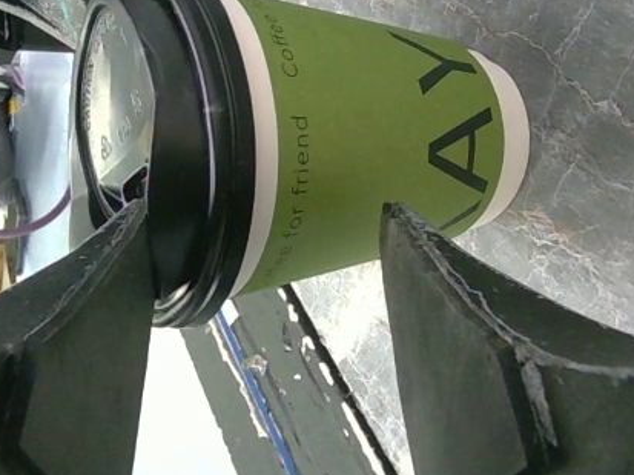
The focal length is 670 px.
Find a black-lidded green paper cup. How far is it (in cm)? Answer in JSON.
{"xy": [290, 114], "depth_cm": 14.3}
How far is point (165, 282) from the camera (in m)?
0.138
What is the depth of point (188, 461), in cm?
42.0
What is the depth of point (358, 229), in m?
0.161
